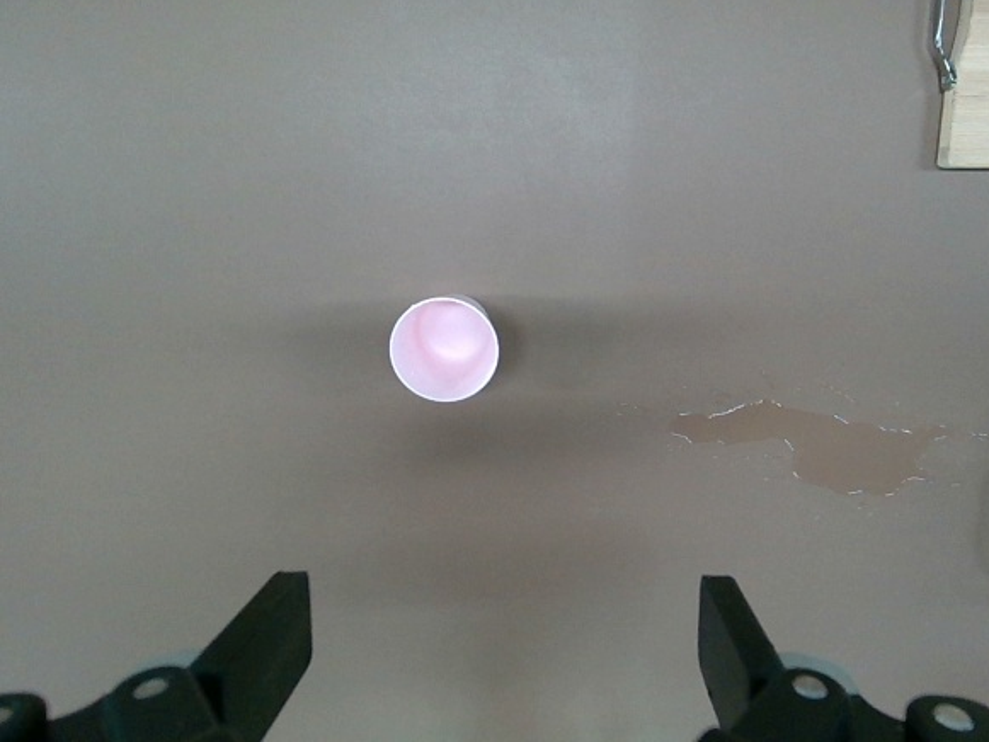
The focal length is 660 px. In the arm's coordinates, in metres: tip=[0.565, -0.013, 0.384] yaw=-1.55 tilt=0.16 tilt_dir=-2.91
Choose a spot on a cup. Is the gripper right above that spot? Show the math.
Cup: pixel (446, 351)
Spot straight below the gripper: (521, 300)
Gap right in the image ≈ -0.062 m
Gap up in the image ≈ -0.039 m
Image right, in the arm's axes = (cos(yaw), sin(yaw)) = (cos(-1.55), sin(-1.55)) = (0.021, -1.000)
Image up, in the arm's axes = (-sin(yaw), cos(yaw)) = (1.000, 0.021)
Move = gap right × image right + gap up × image up = -0.062 × (0.021, -1.000) + (-0.039) × (1.000, 0.021) = (-0.040, 0.061) m
Target = tip + move = (0.565, -0.013) + (-0.040, 0.061) = (0.525, 0.048) m
Distance to move = √((-0.040)² + 0.061²) = 0.073 m
Lined up (within 0.02 m)? 0.073 ≥ 0.02, so no
